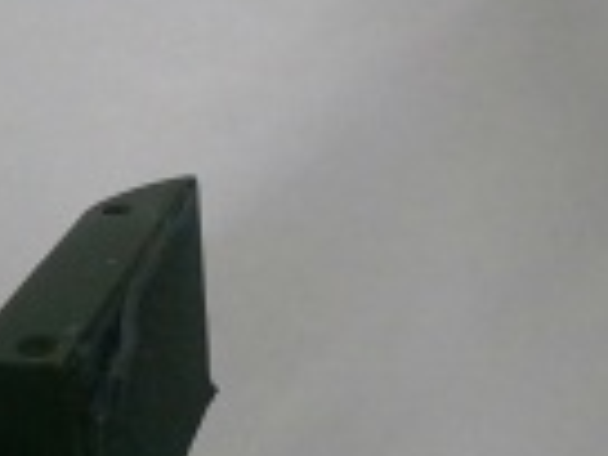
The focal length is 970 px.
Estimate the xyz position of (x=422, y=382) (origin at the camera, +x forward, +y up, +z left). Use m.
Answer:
(0.182, -0.029, -0.023)

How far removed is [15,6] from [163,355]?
131 millimetres

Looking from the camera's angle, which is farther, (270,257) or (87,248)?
(270,257)

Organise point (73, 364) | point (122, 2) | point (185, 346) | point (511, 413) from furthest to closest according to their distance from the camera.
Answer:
point (122, 2)
point (511, 413)
point (185, 346)
point (73, 364)

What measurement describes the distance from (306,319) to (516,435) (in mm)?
45

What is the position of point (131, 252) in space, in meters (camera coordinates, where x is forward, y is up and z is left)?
(0.090, -0.002, 0.015)

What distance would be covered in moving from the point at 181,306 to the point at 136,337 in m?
0.01

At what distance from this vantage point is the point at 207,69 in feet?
0.67

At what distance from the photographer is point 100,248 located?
9.1cm

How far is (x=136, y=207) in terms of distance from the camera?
0.10 m

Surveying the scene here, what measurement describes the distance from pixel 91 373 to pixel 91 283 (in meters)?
0.01

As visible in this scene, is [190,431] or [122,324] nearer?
[122,324]

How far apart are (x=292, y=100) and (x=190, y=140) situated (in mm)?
25

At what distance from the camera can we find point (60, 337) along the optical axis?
7.6 cm

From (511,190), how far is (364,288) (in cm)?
4.3

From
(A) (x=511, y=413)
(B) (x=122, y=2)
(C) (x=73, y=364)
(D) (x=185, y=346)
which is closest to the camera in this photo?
(C) (x=73, y=364)

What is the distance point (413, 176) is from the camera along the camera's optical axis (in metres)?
0.20

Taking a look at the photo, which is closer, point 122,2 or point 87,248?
point 87,248

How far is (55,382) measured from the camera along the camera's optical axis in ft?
0.24

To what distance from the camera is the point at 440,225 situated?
199mm

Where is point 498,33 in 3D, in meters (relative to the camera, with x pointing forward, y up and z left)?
(0.228, 0.046, -0.047)

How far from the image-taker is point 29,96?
0.634ft

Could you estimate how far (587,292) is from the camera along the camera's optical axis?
199 millimetres
